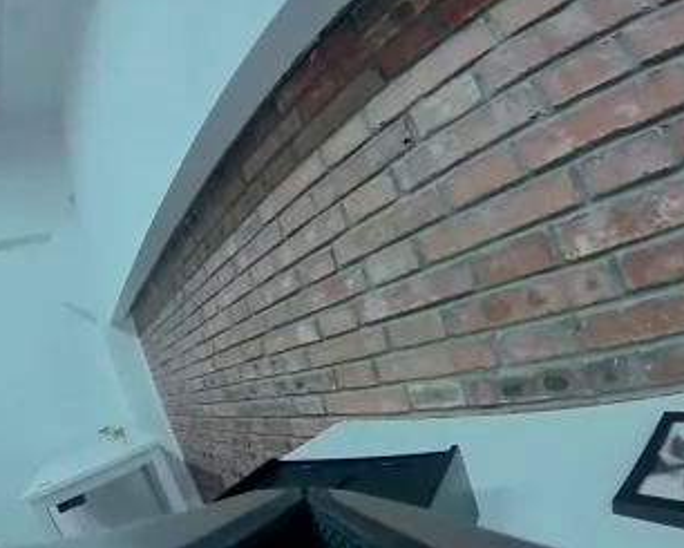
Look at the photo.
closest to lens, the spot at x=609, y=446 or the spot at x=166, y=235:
The spot at x=609, y=446.
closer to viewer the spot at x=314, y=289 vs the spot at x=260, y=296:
The spot at x=314, y=289.
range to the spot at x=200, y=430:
136.2 centimeters.
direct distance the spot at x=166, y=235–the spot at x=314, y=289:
65.2 centimeters.
